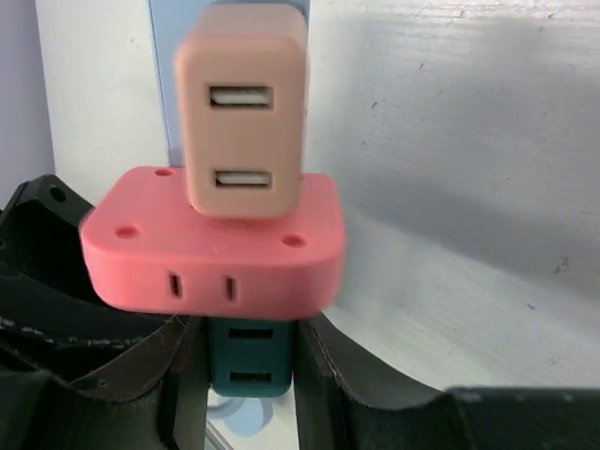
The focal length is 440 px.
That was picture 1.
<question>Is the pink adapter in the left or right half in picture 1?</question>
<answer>Left.</answer>
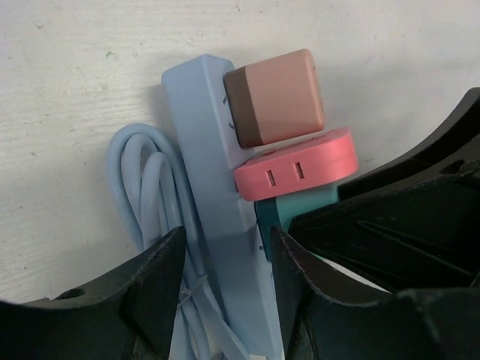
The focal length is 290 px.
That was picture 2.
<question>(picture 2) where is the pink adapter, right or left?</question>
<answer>Right.</answer>
